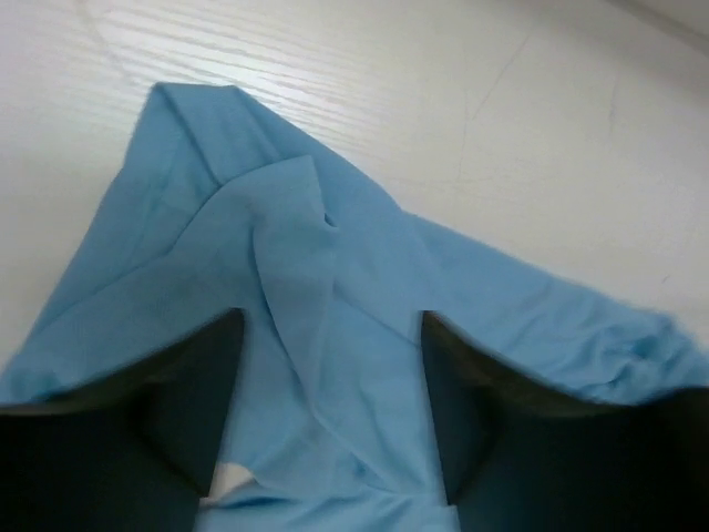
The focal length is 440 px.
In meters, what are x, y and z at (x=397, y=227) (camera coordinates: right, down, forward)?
(0.032, -0.026, 0.270)

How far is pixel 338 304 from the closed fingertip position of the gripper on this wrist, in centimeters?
11.7

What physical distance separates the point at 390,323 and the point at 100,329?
0.540 feet

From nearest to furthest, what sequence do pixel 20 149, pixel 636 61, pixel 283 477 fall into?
pixel 20 149 < pixel 283 477 < pixel 636 61

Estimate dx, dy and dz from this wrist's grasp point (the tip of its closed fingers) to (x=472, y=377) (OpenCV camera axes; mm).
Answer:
(31, 5, -62)

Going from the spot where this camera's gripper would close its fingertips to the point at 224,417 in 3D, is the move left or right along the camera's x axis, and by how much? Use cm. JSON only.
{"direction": "left", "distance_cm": 3.0}

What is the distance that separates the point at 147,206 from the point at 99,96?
0.054 metres

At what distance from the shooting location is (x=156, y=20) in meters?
0.203

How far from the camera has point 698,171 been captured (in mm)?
358

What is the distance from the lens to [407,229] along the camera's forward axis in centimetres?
27.2

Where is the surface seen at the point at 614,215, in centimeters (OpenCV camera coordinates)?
(20.9, -4.3, 33.6)

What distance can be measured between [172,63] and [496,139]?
198 millimetres

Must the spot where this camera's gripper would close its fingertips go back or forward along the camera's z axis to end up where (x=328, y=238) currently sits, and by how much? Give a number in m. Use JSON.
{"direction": "forward", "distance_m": 0.107}

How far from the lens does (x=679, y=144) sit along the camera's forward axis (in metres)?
0.343

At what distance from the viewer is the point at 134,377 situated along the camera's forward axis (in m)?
0.086

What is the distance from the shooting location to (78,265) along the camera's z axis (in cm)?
21.6

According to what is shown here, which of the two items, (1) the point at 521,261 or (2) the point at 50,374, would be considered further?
(1) the point at 521,261

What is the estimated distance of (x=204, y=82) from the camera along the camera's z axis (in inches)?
8.52

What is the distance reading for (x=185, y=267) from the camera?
232mm

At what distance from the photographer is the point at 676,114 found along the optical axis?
0.334 metres

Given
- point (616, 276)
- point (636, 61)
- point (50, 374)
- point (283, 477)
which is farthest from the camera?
point (616, 276)

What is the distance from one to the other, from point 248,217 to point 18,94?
0.115 metres

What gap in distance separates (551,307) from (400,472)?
16.2 cm

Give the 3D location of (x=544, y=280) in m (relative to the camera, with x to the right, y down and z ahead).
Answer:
(0.147, 0.008, 0.322)

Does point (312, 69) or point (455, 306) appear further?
point (455, 306)

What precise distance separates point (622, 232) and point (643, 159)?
0.058m
